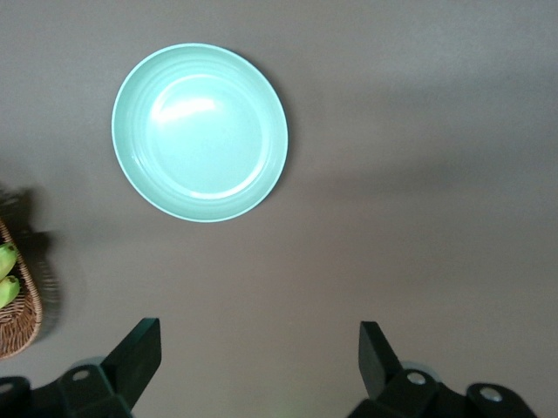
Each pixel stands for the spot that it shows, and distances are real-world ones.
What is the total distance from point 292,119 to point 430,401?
347 millimetres

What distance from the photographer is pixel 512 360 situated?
0.522 meters

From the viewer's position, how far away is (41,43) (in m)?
0.371

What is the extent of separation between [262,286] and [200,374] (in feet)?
0.624

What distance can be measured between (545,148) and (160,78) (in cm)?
46.5

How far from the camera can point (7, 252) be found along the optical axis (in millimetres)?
396

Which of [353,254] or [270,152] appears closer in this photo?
[270,152]

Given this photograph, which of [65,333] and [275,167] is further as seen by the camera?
[65,333]

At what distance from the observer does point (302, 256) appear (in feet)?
1.508

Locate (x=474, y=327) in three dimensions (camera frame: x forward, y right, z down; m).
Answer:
(0.500, 0.288, 0.172)

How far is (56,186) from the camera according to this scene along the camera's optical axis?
426mm

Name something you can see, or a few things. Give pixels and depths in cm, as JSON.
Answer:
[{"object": "basket", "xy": [17, 323], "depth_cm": 48.2}, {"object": "plate", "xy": [200, 131], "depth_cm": 40.0}]

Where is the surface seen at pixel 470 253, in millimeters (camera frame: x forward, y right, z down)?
(459, 258, 56)

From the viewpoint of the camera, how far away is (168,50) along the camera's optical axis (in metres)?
0.350

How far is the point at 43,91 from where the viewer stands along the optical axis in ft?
1.272

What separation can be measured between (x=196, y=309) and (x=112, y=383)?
39.2 centimetres

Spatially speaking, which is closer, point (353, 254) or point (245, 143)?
point (245, 143)

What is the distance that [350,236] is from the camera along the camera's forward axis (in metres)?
0.450
